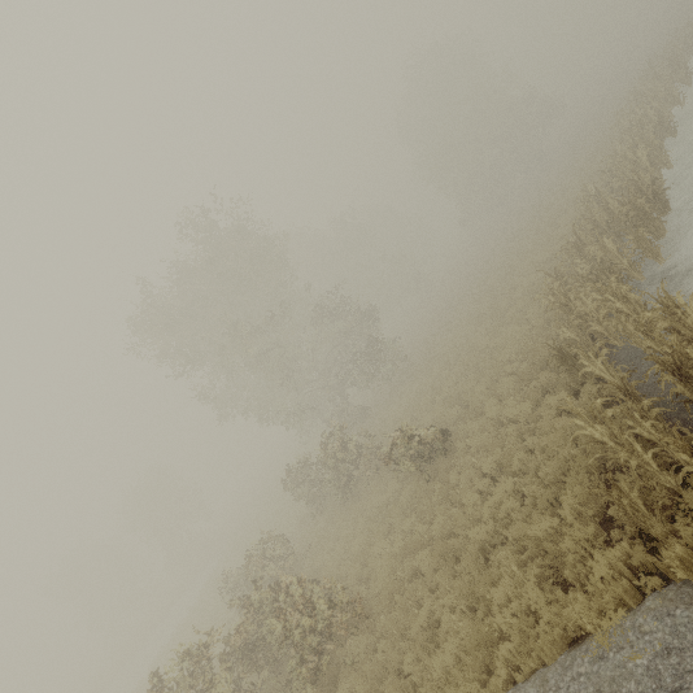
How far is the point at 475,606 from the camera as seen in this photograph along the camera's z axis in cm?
828

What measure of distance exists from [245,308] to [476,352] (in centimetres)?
1714

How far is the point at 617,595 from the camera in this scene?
6.06 metres

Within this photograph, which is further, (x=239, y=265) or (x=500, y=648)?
(x=239, y=265)

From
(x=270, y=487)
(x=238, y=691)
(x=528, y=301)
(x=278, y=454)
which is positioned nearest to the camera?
(x=238, y=691)

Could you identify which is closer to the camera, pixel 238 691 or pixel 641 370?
pixel 641 370

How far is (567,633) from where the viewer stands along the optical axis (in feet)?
21.0

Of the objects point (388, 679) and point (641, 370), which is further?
point (641, 370)

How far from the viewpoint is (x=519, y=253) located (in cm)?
2541

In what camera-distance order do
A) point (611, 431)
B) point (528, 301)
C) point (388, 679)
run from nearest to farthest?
point (611, 431) → point (388, 679) → point (528, 301)

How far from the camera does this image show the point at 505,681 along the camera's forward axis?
6628mm

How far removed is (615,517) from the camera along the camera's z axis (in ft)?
22.1

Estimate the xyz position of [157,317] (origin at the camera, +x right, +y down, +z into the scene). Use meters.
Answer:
(-11.43, -1.80, 24.92)

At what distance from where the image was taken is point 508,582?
7713 millimetres

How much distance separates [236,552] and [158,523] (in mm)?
17118

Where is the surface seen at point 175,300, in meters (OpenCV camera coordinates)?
(-10.99, -3.00, 26.53)
